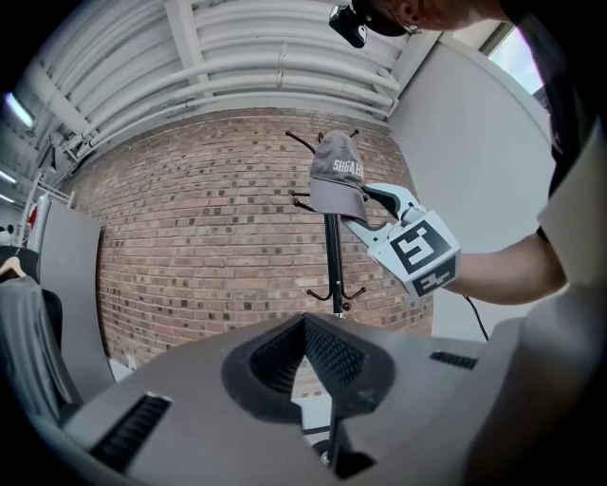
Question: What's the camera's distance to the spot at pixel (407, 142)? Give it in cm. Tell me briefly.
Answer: Approximately 107.6cm.

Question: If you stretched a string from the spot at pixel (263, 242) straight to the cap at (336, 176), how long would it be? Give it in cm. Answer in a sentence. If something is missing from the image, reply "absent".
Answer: They're about 60.3cm apart.

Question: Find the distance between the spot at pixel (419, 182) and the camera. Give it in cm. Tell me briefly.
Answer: Roughly 102.8cm.

